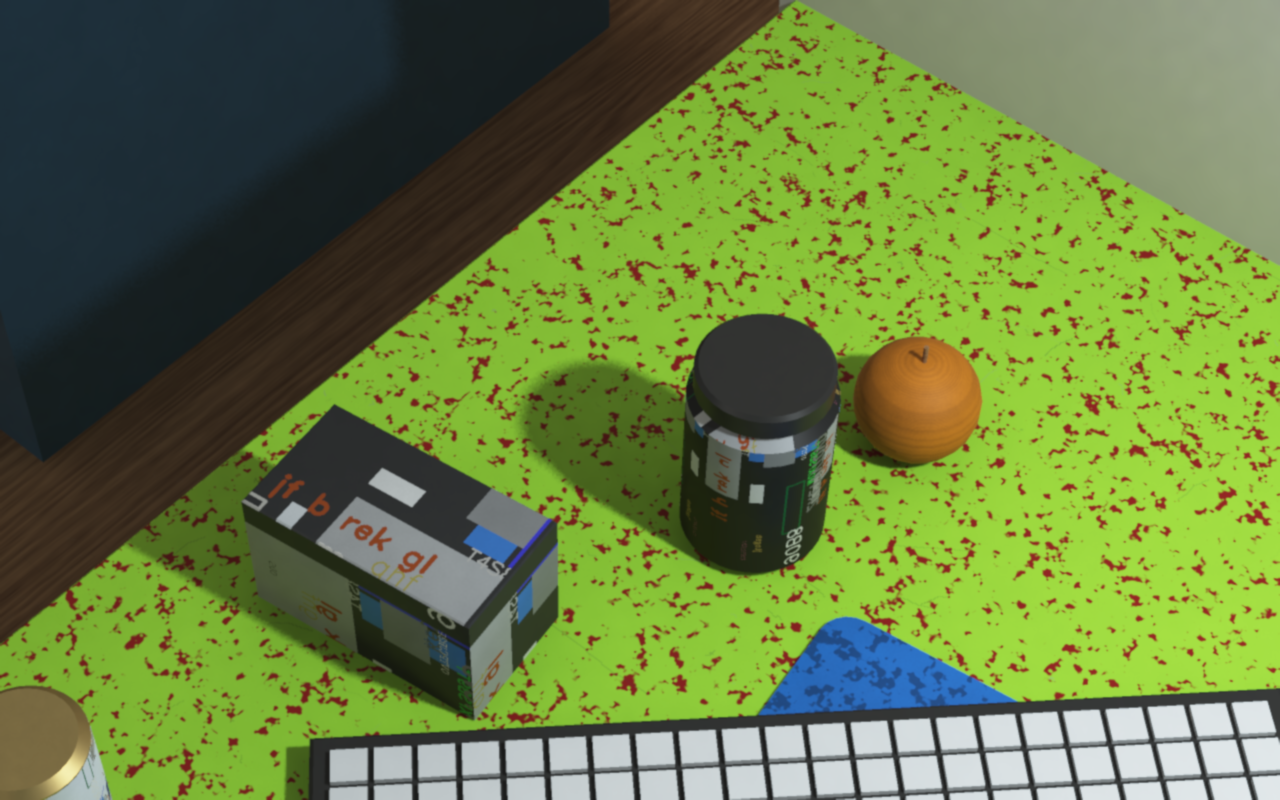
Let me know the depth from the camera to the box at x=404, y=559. From the viewpoint of this photo, the box at x=404, y=559 is 101.7 centimeters away.
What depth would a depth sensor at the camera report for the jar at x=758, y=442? The distance between the lens and the jar at x=758, y=442 is 103.0 centimeters.
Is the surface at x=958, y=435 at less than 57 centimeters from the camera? no
